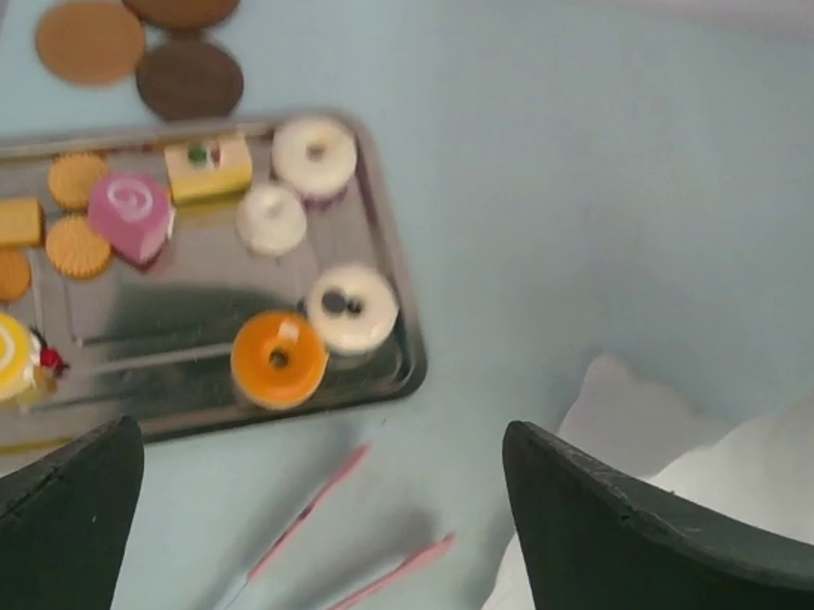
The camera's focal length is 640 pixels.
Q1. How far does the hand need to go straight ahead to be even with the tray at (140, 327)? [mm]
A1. Approximately 244 millimetres.

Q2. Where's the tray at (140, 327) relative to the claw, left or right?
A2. Left.

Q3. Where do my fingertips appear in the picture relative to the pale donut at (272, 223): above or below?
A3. Below.

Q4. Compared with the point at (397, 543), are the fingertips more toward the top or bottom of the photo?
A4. Top.

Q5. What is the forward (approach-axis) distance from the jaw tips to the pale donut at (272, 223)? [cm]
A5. Approximately 32.5 centimetres.

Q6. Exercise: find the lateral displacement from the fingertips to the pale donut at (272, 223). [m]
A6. Left 0.039 metres.

